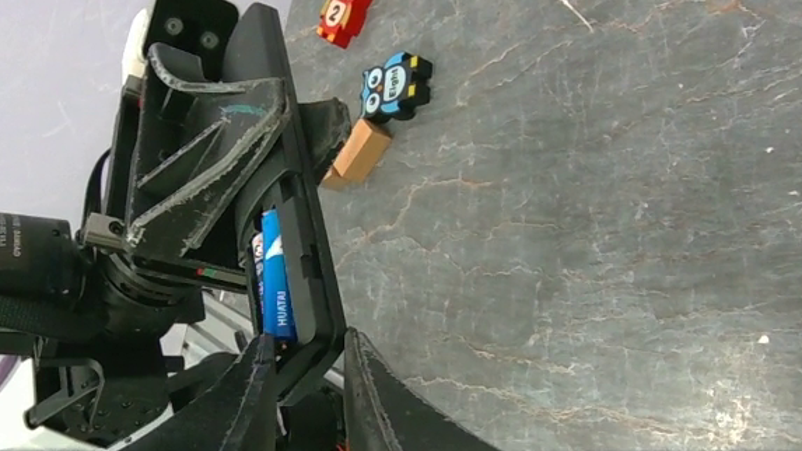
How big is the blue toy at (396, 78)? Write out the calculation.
Physical size ≈ 5.7 cm
Edges: (393, 119), (399, 53)
Size in pixels = √((399 − 393)² + (119 − 53)²) = 66 px
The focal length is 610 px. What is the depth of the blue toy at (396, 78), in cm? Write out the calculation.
Distance from the camera = focal length × physical size / size in pixels = 610 × 5.7 / 66 = 52.7 cm
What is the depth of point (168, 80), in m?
0.229
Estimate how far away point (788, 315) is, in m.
0.289
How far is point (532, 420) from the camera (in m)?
0.386
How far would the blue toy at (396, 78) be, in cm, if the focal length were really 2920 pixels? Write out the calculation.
Distance from the camera = focal length × physical size / size in pixels = 2920 × 5.7 / 66 = 252.2 cm
